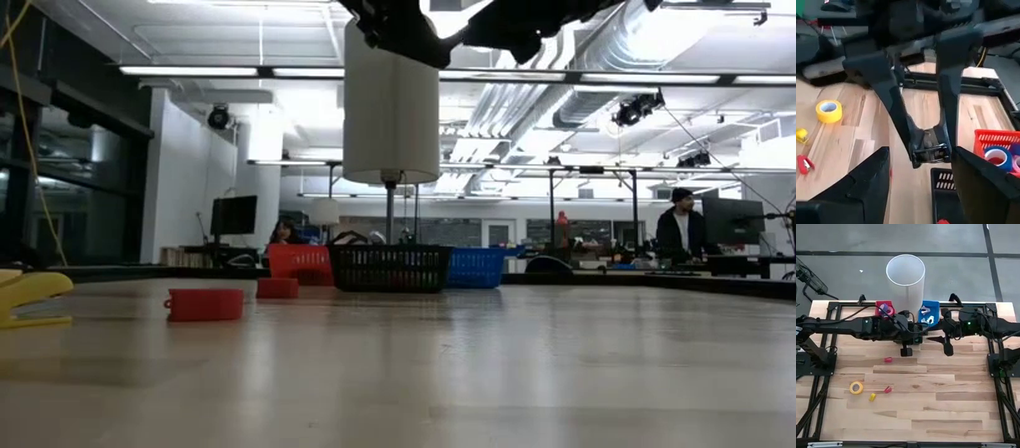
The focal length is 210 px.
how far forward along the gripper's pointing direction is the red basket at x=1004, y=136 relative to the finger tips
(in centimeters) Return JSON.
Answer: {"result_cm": 33.3}
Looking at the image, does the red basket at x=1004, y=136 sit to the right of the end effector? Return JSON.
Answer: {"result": true}
